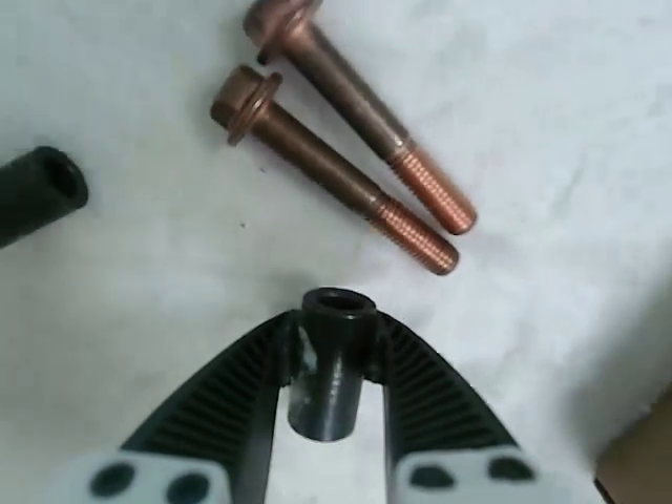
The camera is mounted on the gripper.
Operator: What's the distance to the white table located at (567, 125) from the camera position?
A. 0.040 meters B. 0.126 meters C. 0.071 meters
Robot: B. 0.126 meters
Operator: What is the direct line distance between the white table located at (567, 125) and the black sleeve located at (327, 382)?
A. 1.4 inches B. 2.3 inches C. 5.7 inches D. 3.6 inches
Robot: D. 3.6 inches
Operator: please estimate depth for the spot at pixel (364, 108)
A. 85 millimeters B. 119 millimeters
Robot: B. 119 millimeters
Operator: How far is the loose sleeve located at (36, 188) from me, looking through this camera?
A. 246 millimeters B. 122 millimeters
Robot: B. 122 millimeters
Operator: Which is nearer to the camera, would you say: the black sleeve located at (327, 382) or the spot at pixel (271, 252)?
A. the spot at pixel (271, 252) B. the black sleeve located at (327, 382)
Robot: B. the black sleeve located at (327, 382)
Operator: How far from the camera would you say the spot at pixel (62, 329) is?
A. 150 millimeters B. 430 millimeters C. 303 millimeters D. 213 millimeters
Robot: A. 150 millimeters
